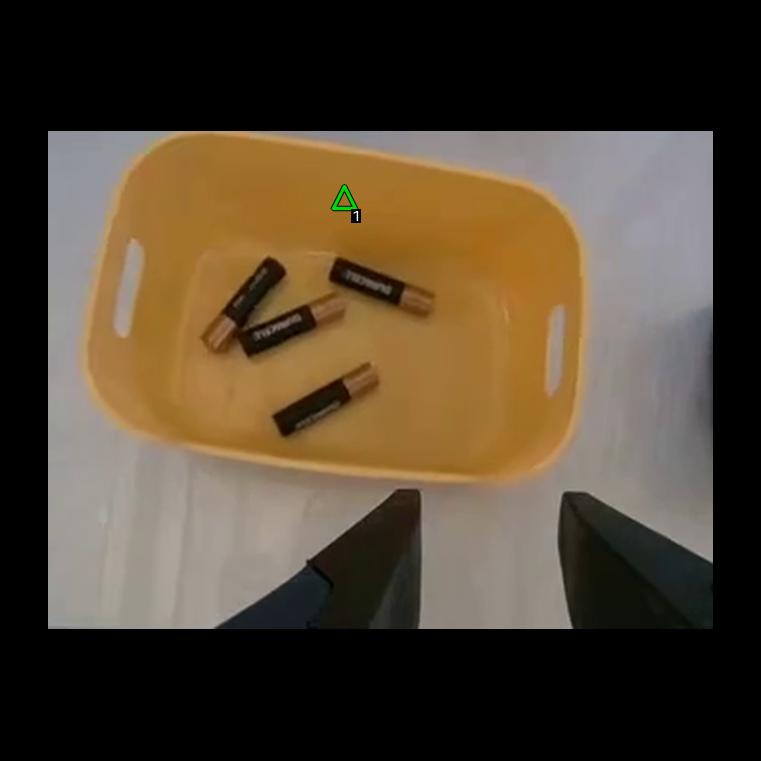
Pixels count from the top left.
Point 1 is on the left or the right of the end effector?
Left.
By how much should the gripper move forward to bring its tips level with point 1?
14.1 cm.
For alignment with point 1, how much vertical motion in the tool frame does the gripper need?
Up: 5.2 cm.
